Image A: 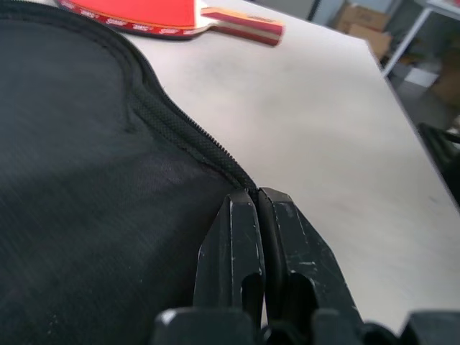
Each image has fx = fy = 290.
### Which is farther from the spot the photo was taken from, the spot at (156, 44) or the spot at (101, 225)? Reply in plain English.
The spot at (156, 44) is more distant.

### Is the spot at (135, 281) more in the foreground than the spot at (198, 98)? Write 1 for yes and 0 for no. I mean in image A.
1

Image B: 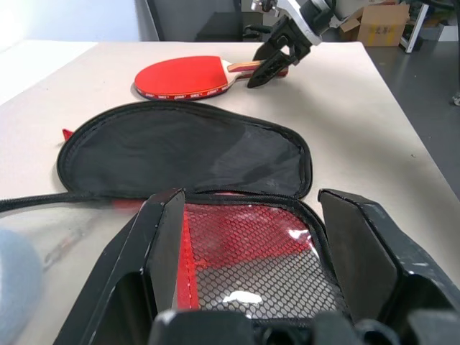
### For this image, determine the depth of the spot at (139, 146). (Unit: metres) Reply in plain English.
About 0.341 meters from the camera.

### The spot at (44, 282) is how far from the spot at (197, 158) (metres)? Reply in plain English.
Straight line: 0.181 meters.

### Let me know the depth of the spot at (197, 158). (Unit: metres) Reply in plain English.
Depth: 0.319 meters.

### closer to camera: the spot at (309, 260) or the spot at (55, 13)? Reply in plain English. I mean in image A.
Should be the spot at (309, 260).

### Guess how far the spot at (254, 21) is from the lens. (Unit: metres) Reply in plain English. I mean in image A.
Estimated at 0.344 meters.

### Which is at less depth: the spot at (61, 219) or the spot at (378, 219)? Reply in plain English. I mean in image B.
the spot at (378, 219)

